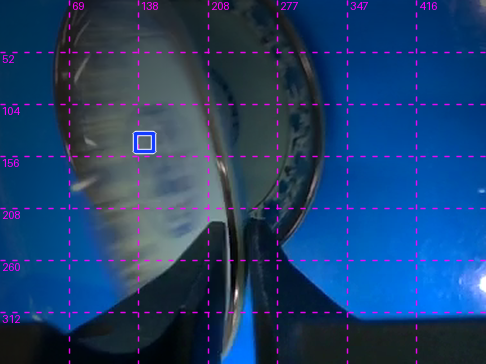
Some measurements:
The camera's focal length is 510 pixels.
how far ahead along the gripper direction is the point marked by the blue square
About 0.059 m.

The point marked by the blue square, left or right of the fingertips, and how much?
Left 0.040 m.

